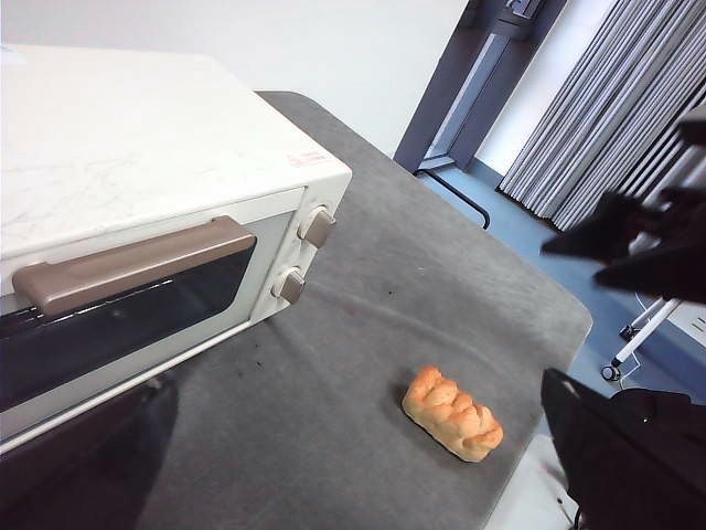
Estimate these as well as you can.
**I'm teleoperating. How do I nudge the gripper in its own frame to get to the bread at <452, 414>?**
right by 9.2 cm, then down by 25.0 cm, then forward by 32.0 cm

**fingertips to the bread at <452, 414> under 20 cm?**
no

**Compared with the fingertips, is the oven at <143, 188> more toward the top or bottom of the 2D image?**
top

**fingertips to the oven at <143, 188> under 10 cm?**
no

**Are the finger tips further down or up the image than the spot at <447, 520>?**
up

